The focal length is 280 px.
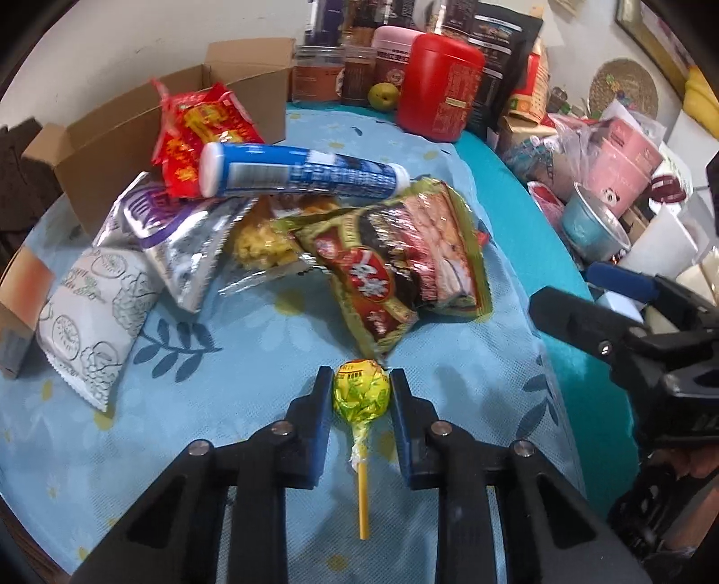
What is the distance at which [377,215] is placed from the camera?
4.69 inches

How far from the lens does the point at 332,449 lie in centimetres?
10.6

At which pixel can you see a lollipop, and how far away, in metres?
[360,390], 0.102 metres

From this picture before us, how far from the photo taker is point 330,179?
0.475 feet

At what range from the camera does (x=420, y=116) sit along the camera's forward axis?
0.290 meters

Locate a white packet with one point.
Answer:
(94,319)

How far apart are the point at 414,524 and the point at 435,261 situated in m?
0.120

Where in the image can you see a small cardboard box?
(17, 314)

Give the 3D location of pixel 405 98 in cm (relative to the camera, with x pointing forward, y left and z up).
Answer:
(28.8, -6.3, 27.5)

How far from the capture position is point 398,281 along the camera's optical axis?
0.118 m

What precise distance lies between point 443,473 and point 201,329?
0.422ft

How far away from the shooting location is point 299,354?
0.129 meters

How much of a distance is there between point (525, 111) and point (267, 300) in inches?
16.04

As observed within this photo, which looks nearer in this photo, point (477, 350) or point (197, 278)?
point (197, 278)

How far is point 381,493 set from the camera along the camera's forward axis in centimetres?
9.7

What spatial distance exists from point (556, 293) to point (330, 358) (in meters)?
0.104

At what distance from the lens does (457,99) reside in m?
0.259

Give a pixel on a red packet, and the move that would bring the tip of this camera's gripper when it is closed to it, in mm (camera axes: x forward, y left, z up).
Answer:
[202, 134], offset (-5, 96, 139)

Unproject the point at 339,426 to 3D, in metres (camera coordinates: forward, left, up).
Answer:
(0.112, 0.008, -0.054)

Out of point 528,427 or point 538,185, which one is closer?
point 528,427

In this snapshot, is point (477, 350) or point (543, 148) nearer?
point (477, 350)

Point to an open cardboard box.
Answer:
(112,134)

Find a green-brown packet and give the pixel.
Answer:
(404, 265)
